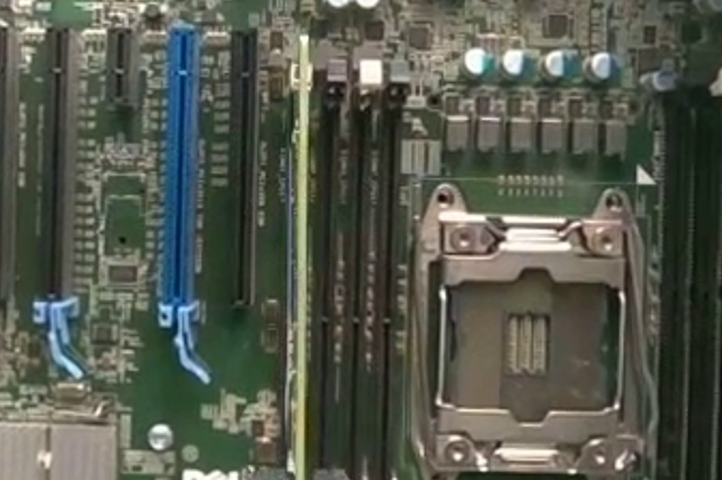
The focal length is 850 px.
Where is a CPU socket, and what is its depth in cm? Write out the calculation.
Pixel: (521, 337)
Edge pixels: (523, 472), (530, 215)
Size in pixels = √((530 − 523)² + (472 − 215)²) = 257 px
True size ≈ 8.4 cm
Depth = focal length × true size ÷ size in pixels = 850 × 8.4 ÷ 257 = 27.8 cm
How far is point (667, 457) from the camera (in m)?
0.274
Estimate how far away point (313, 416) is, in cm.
28.0
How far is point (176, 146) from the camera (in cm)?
27.5
